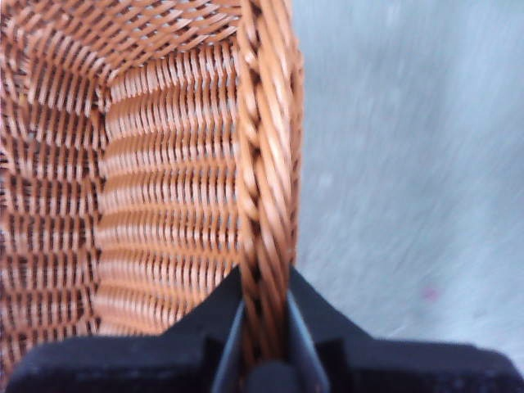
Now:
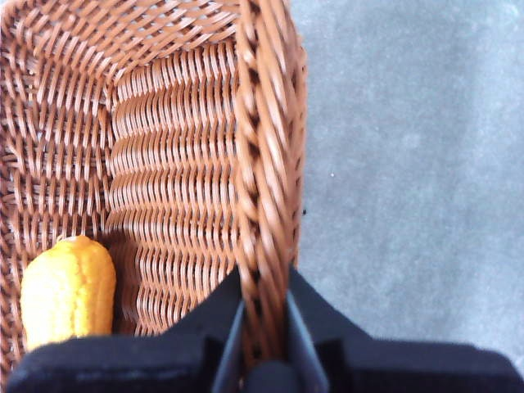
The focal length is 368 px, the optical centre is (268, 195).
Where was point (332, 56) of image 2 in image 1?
hidden
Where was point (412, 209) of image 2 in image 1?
[323, 231]
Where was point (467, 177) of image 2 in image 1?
[361, 210]
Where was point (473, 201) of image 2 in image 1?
[364, 227]
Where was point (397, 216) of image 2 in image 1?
[313, 236]
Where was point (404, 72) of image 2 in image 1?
[322, 129]
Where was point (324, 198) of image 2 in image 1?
hidden
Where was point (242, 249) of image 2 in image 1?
moved
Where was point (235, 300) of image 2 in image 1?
on the gripper
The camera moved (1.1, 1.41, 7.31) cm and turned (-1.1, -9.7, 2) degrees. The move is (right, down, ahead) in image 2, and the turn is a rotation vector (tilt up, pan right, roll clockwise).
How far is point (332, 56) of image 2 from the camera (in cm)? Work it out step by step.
Same point in image 1: hidden, so can't triangulate
Depth ≈ 27.4 cm
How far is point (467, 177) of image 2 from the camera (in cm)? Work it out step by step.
Same point in image 1: (361, 210)
Lens distortion: small
With the camera's turn undone = (361, 210) rotated by (1.1, 9.7, -2) degrees = (431, 199)
Parallax in x = 431 − 467 = -36 px
Pixels from centre = 431 − 268 = 163 px
Depth = (focal length × move right − pixels from centre × move ahead) / parallax = (368 × 1.1 − 163 × 7.31) / (-36) = (404.8 − 1191.53) / (-36) = -786.73 / (-36) = 21.9 cm
